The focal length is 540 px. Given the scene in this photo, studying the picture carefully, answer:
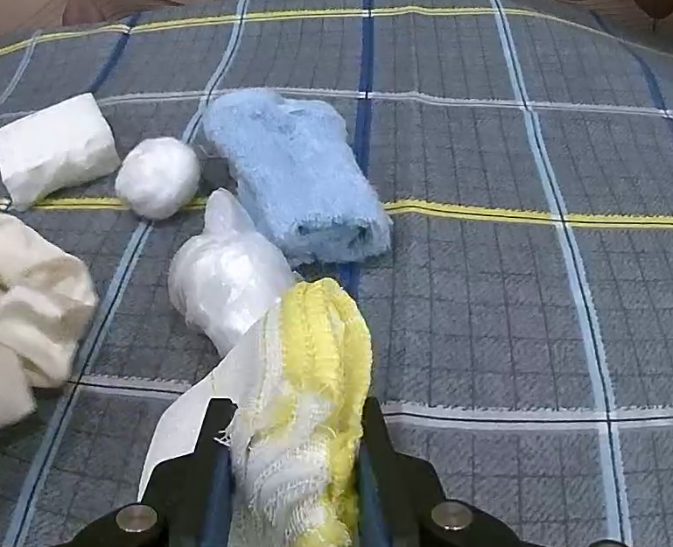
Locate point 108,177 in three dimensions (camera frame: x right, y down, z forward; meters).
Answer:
(-0.134, -0.057, 0.294)

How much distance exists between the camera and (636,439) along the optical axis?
17.2 centimetres

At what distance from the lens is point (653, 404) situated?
0.593 feet

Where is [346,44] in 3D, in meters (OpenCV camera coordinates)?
(0.009, -0.171, 0.378)

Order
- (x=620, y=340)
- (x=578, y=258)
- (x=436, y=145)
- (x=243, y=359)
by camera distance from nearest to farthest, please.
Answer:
(x=243, y=359), (x=620, y=340), (x=578, y=258), (x=436, y=145)

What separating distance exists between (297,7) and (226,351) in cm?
33.3

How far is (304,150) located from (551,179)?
136 mm

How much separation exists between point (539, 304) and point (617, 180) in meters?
0.11

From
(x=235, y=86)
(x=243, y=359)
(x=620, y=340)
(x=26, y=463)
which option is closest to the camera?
(x=243, y=359)

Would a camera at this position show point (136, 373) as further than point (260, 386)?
Yes

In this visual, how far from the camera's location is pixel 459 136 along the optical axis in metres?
0.30

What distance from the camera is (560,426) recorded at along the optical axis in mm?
180

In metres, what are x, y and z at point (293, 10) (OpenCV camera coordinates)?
(-0.032, -0.216, 0.405)

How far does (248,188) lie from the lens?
22.0 cm

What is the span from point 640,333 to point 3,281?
0.27m

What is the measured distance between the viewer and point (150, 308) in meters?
0.22

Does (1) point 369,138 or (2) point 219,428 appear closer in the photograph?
(2) point 219,428

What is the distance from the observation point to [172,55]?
39.0 cm

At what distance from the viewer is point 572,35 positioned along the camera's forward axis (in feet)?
1.18

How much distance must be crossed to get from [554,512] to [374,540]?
0.358ft

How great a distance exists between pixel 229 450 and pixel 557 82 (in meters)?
0.33

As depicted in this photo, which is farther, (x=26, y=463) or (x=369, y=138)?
(x=369, y=138)

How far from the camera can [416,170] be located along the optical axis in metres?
0.28
